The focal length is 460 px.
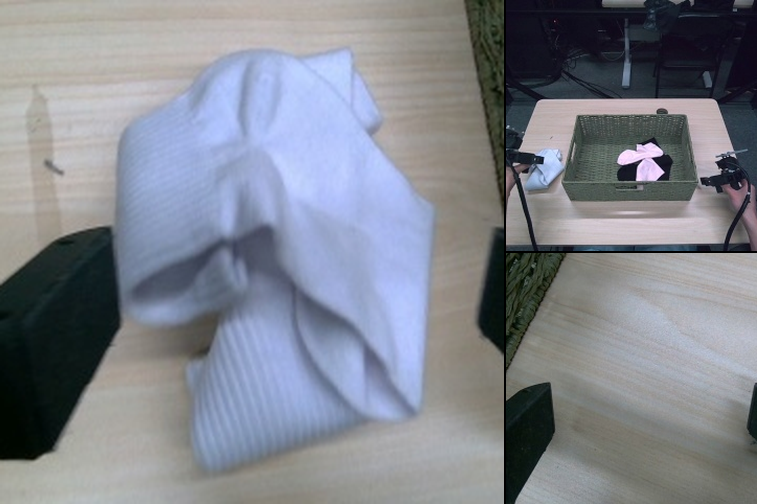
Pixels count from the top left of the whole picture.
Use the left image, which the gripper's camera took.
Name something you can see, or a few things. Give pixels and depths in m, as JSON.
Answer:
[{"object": "light wooden tabletop", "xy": [13, 127], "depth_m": 0.196}, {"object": "crumpled pale-blue ribbed fabric sock", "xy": [276, 261], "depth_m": 0.153}]

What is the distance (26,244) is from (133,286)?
0.224 feet

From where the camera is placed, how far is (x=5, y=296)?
0.239 feet

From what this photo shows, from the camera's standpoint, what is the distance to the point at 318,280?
14.4cm

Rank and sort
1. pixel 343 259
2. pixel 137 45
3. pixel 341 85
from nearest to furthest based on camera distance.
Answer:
pixel 343 259, pixel 341 85, pixel 137 45

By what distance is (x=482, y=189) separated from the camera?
207mm

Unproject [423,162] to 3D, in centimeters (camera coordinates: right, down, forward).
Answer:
(7.9, -4.1, 20.7)

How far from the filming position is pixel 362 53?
0.212 metres

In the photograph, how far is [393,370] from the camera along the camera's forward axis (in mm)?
152

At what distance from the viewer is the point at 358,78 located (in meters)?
0.187

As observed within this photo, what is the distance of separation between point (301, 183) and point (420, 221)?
0.175 ft

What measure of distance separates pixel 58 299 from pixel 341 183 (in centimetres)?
11.3

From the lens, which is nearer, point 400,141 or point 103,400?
point 103,400

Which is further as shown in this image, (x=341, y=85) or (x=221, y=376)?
(x=341, y=85)

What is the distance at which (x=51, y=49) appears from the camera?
0.201 m

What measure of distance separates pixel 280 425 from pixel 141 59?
0.163 m

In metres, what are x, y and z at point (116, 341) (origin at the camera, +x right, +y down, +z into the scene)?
(-0.055, 0.036, 0.187)

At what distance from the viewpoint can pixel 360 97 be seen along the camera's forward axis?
185 millimetres
